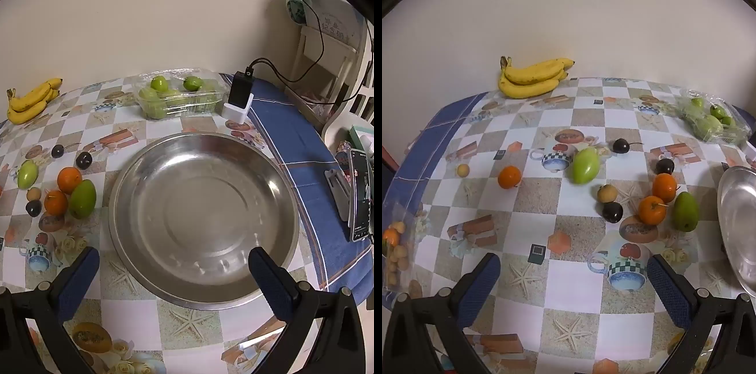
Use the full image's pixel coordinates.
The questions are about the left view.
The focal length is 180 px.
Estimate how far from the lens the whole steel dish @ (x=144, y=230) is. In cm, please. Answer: Approx. 21 centimeters
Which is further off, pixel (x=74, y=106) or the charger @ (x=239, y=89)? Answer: Pixel (x=74, y=106)
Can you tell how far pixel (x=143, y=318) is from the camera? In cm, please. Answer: Approx. 15 centimeters
